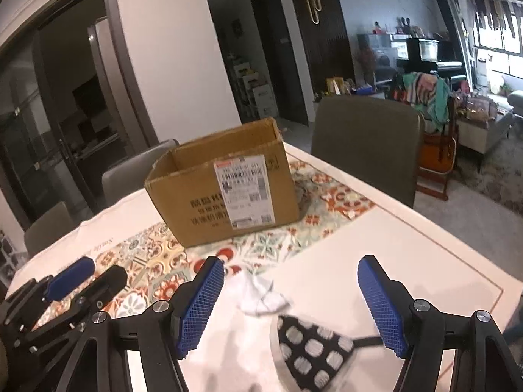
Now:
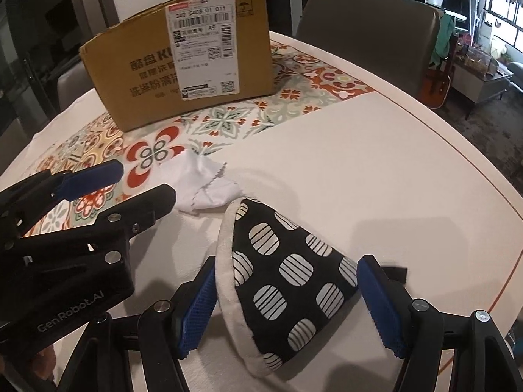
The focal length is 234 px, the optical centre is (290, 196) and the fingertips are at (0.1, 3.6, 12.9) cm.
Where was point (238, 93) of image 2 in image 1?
[274, 223]
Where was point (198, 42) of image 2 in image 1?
[241, 190]
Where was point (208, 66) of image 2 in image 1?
[250, 206]
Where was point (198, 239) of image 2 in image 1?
[261, 332]
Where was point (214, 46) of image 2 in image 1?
[253, 192]
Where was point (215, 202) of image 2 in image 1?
[270, 309]
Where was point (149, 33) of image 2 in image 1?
[203, 182]
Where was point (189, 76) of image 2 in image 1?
[237, 213]
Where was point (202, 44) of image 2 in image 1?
[245, 191]
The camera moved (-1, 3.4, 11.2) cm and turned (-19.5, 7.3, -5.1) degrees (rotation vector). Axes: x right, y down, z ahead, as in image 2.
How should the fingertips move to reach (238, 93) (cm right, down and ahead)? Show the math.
Same point in image 1: (274, 223)
Lens distortion: too large to triangulate
Depth ≈ 26.1 cm
Right of the camera ≈ -6.4 cm
Down from the camera ≈ -12.6 cm
From the fingertips = (right, down, depth) - fingertips = (-6.4, -12.6, 26.1) - (0.1, 3.6, 12.9) = (-6.5, -16.2, 13.2) cm
Is that point where the fingertips would close? no
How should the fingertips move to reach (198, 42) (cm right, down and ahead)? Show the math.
Same point in image 1: (241, 190)
Lens distortion: too large to triangulate
Depth ≈ 19.5 cm
Right of the camera ≈ -9.8 cm
Down from the camera ≈ -16.4 cm
From the fingertips = (right, down, depth) - fingertips = (-9.8, -16.4, 19.5) - (0.1, 3.6, 12.9) = (-9.9, -20.0, 6.6) cm
Is that point where the fingertips would close? no
